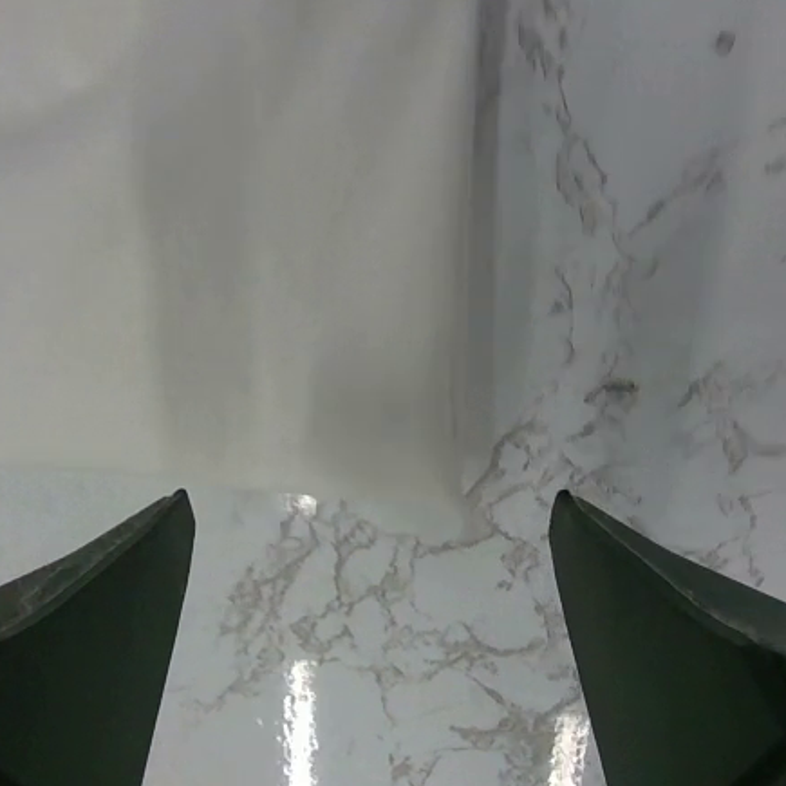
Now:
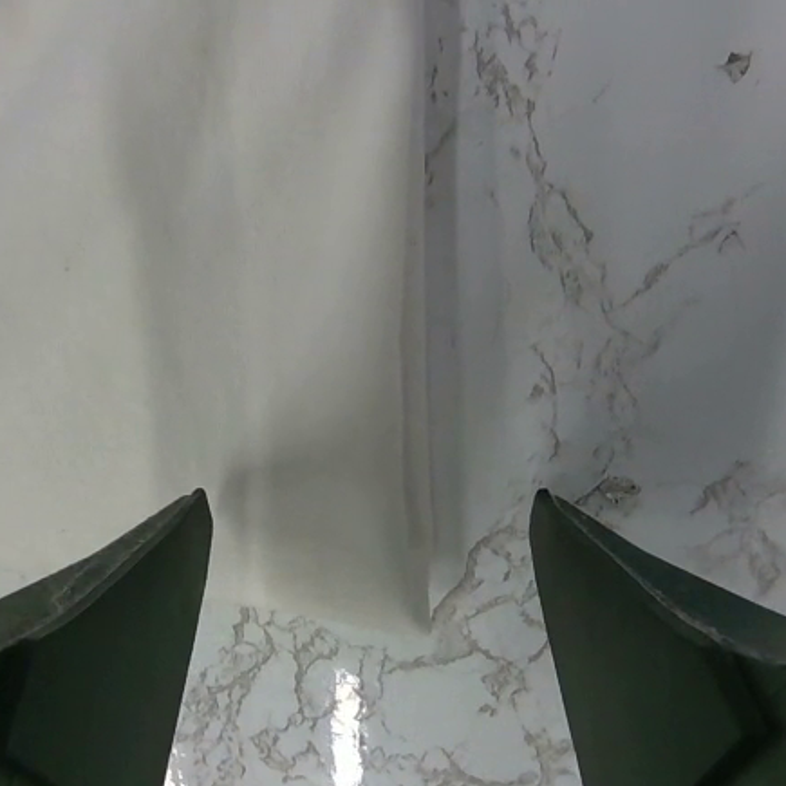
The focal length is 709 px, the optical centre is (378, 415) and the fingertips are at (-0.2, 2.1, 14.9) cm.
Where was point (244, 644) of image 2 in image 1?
[290, 538]
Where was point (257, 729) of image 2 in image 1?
[297, 617]
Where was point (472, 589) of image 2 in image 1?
[496, 479]
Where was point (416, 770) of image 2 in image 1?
[439, 644]
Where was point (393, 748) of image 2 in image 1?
[419, 626]
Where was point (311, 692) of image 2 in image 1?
[349, 580]
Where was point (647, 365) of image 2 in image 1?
[647, 284]
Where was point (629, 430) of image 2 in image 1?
[631, 338]
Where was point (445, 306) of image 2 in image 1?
[487, 237]
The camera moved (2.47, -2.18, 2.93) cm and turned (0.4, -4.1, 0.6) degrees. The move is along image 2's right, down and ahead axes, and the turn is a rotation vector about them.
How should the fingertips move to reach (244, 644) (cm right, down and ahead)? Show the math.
Same point in image 1: (290, 538)
Lens distortion: small
With the camera's turn undone = (290, 538) rotated by (-0.4, 4.1, -0.6) degrees = (342, 543)
Parallax in y = 543 - 644 = -101 px
Pixels from centre = 543 - 415 = 128 px
Depth = (focal length × move down - pixels from centre × move ahead) / parallax = (709 × (-2.18) - 128 × 2.93) / (-101) = (-1545.62 - 375.04) / (-101) = -1920.66 / (-101) = 19.0 cm
Right of the camera = (x - centre x) × depth / focal length = (244 - 378) × 19.0 / 709 = -3.6 cm
Down from the camera = (y - centre y) × depth / focal length = (644 - 415) × 19.0 / 709 = 6.1 cm
From the fingertips = (right, down, depth) - fingertips = (-3.6, 6.1, 19.0) - (-0.2, 2.1, 14.9) = (-3.4, 4.0, 4.1) cm
Between the fingers? no
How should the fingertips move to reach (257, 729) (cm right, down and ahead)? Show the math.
Same point in image 1: (297, 617)
Lens distortion: small
With the camera's turn undone = (297, 617) rotated by (-0.4, 4.1, -0.6) degrees = (350, 622)
Parallax in y = 622 - 729 = -107 px
Pixels from centre = 622 - 415 = 207 px
Depth = (focal length × move down - pixels from centre × move ahead) / parallax = (709 × (-2.18) - 207 × 2.93) / (-107) = (-1545.62 - 606.51) / (-107) = -2152.13 / (-107) = 20.1 cm
Right of the camera = (x - centre x) × depth / focal length = (257 - 378) × 20.1 / 709 = -3.4 cm
Down from the camera = (y - centre y) × depth / focal length = (729 - 415) × 20.1 / 709 = 8.9 cm
From the fingertips = (right, down, depth) - fingertips = (-3.4, 8.9, 20.1) - (-0.2, 2.1, 14.9) = (-3.2, 6.8, 5.2) cm
Between the fingers? no
